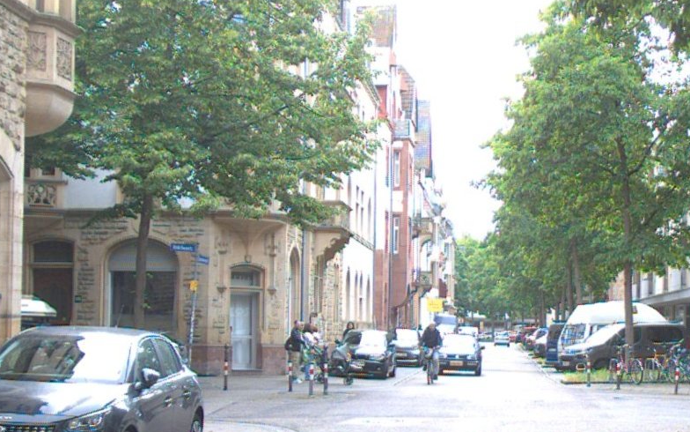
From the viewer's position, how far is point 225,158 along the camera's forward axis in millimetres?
33669

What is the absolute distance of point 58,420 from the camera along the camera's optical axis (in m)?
12.1

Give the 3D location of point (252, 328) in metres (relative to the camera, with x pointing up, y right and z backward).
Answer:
(-3.22, -2.78, -42.92)

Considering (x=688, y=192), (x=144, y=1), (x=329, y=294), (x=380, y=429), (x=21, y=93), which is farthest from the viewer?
(x=329, y=294)

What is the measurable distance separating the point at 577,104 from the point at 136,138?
58.5ft

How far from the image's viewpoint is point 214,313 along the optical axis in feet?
137

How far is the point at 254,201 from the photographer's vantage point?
35695 millimetres

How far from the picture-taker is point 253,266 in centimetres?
4267

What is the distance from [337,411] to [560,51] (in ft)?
62.5

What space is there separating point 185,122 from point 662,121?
615 inches

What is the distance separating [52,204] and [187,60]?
13046 millimetres

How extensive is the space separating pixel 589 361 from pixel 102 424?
27.3m

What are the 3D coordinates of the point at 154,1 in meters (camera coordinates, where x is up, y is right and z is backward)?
(4.20, -3.91, -30.21)

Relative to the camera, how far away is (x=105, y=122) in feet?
101

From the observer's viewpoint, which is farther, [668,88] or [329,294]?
[329,294]

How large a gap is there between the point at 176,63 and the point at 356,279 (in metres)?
33.1

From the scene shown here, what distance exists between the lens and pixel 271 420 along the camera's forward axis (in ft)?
78.5

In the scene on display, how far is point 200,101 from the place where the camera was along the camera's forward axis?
31.3 m

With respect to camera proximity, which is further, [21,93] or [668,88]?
[668,88]

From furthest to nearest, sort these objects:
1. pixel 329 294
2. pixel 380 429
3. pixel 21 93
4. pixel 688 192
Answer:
pixel 329 294
pixel 688 192
pixel 380 429
pixel 21 93

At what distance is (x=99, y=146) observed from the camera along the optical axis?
30739 millimetres

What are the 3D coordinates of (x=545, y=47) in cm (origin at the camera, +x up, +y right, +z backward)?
(468, 581, -4133)
